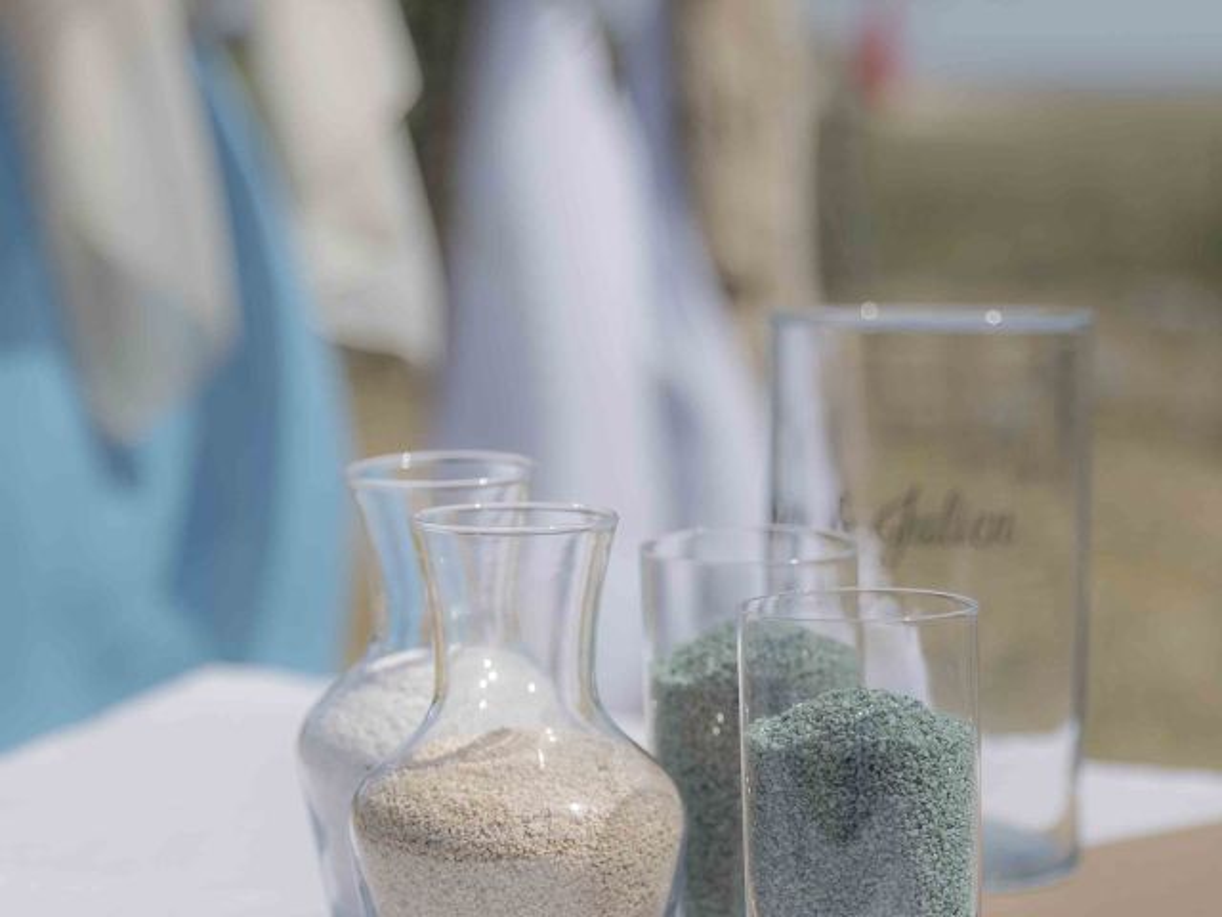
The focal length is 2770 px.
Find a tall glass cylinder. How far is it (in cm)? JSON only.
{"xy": [961, 516], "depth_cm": 91.2}
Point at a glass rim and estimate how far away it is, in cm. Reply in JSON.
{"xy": [940, 319], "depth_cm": 90.3}
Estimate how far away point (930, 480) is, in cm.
91.8
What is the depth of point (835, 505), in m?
0.93
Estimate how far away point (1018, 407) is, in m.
0.91
